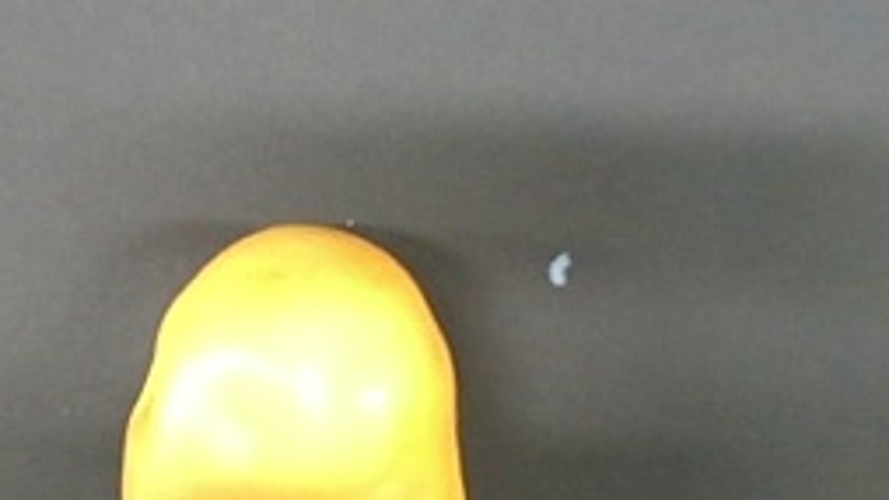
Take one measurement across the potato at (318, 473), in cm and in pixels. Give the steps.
True span: about 6.0 cm
Edges: (124, 473), (463, 473)
Span in pixels = 463 - 124 = 339 px
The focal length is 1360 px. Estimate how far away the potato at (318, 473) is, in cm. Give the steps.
Distance from the camera = focal length * true span / span in pixels = 1360 * 6.0 / 339 = 24.1 cm
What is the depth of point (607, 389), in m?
0.281
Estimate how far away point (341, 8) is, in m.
0.268
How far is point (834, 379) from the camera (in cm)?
28.2
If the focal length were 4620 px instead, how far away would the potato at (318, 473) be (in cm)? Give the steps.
Distance from the camera = focal length * true span / span in pixels = 4620 * 6.0 / 339 = 81.8 cm
